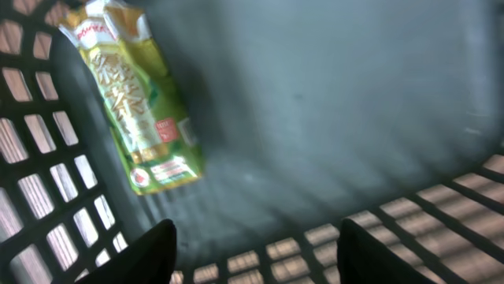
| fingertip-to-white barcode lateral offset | 1.9 inches left |
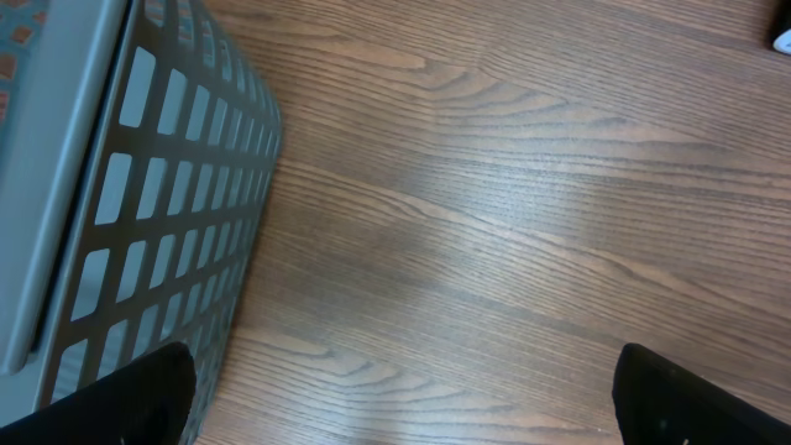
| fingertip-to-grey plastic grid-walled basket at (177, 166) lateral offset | 3.9 inches left |
